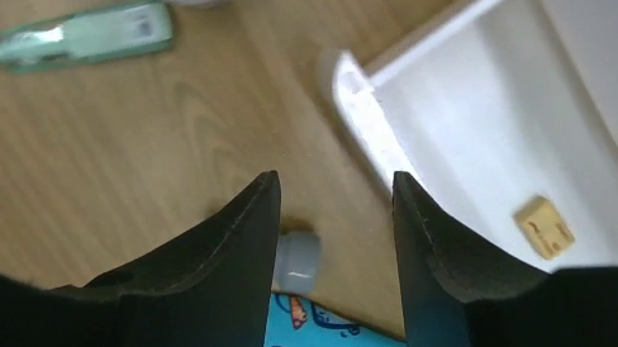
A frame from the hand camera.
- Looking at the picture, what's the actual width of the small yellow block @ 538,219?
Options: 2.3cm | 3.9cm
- 2.3cm
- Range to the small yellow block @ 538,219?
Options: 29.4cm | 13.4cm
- 29.4cm
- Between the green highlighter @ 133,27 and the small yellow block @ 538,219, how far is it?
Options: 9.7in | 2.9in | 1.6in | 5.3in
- 9.7in
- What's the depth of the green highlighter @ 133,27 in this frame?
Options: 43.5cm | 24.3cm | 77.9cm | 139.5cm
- 24.3cm
